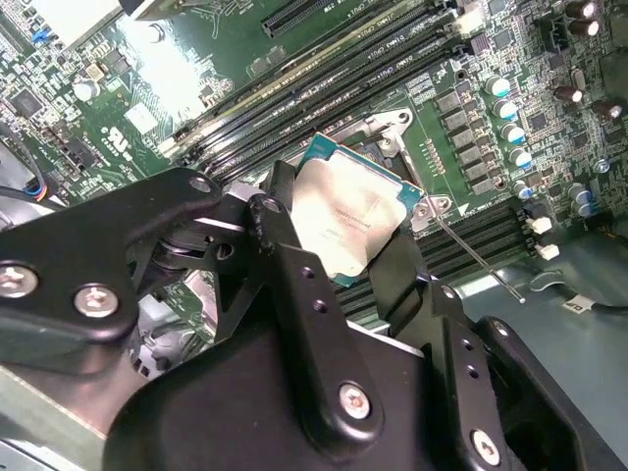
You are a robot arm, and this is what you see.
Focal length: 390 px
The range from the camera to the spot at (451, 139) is 199 millimeters.
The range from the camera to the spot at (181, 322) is 297 millimeters.
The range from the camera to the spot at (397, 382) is 80 millimeters.
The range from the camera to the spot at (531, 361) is 104 millimeters.
